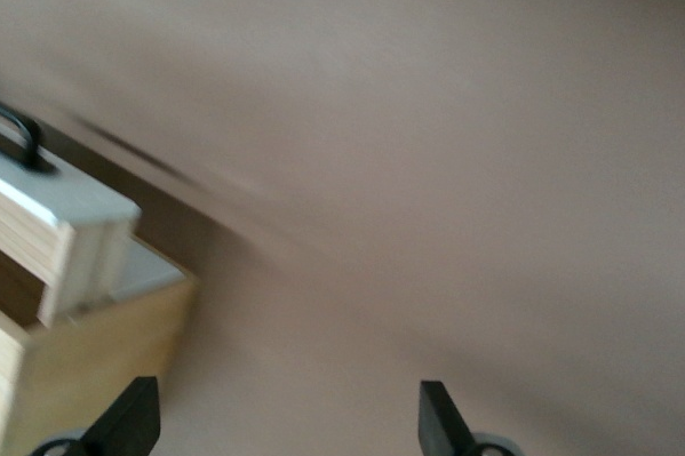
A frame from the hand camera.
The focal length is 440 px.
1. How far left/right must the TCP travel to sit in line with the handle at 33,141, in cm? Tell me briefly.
24.3 centimeters to the left, roughly.
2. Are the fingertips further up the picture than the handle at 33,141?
No.
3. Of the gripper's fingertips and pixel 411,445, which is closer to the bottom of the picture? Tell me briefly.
Pixel 411,445 is closer to the bottom edge than the gripper's fingertips.
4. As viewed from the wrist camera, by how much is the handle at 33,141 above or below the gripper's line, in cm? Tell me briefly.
Moving 11.0 centimeters up aligns it.
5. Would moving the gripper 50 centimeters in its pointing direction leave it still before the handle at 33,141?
No
